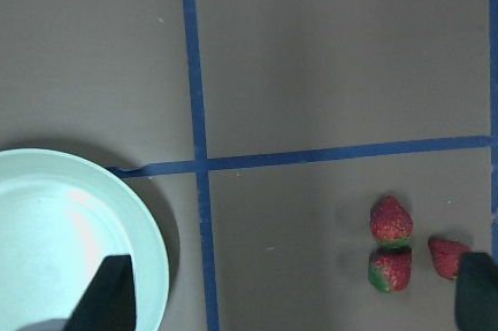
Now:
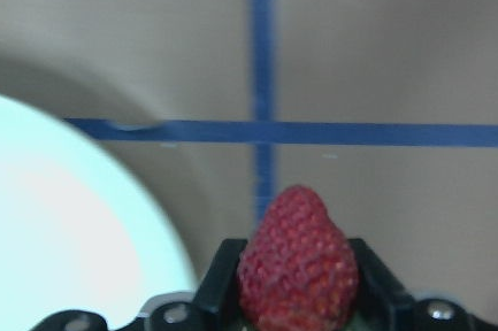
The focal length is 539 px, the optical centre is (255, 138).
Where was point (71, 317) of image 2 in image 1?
on the gripper
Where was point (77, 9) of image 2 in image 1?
[100, 108]
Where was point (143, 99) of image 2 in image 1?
[135, 152]
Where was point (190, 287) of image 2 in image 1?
[165, 256]
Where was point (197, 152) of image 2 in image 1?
[165, 179]
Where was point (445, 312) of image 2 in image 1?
on the gripper
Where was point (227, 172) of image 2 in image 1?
[182, 190]
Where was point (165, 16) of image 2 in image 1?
[145, 108]
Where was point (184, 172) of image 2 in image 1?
[158, 192]
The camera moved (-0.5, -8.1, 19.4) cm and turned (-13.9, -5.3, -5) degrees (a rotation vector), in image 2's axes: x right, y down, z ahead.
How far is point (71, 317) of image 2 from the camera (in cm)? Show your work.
In image 1: it moves with the camera, so can't triangulate
Estimated depth ≈ 11.0 cm
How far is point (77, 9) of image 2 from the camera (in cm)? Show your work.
In image 1: (100, 108)
Lens distortion: small
Without the rotation = (100, 108) rotated by (13.9, 5.3, 5) degrees = (156, -37)
Disparity in x = 156 - 77 = 79 px
Pixels from centre = 156 - 255 = -99 px
Depth = (focal length · move right - pixels from centre · move ahead) / disparity = (539 · (-0.5) - (-99) · 19.4) / 79 = (-269.5 - (-1920.6)) / 79 = 1651.1 / 79 = 20.9 cm
